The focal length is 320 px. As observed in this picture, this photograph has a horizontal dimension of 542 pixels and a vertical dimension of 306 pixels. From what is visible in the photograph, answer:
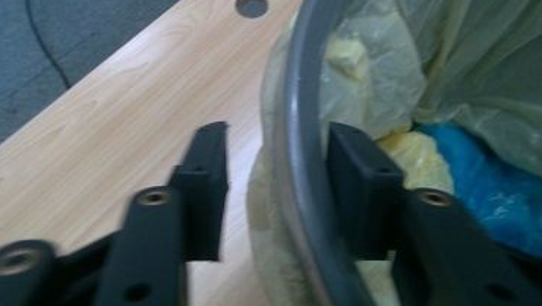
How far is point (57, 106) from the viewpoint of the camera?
1.329 ft

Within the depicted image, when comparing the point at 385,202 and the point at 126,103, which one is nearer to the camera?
the point at 385,202

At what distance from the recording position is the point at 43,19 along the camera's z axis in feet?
3.914

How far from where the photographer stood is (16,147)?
385mm

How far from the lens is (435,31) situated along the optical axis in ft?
0.683

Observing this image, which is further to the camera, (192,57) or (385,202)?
(192,57)

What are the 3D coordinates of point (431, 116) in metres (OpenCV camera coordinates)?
(0.133, -0.030, 0.269)

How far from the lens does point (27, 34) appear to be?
3.834 feet

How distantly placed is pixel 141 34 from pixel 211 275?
1.122ft

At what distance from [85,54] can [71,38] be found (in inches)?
3.90

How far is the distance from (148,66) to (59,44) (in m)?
1.005

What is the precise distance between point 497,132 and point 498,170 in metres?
0.030

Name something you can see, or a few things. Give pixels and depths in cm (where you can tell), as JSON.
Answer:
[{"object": "folded-over pale yellow plastic liner", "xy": [271, 195]}, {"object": "round black waste bin", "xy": [298, 164], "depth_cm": 9.3}]

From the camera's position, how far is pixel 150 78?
1.392ft

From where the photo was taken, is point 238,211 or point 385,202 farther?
point 238,211

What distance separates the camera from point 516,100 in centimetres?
23.5

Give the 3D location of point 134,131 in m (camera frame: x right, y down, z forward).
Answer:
(-0.175, -0.028, 0.399)

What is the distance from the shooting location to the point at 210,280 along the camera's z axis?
34.5 cm
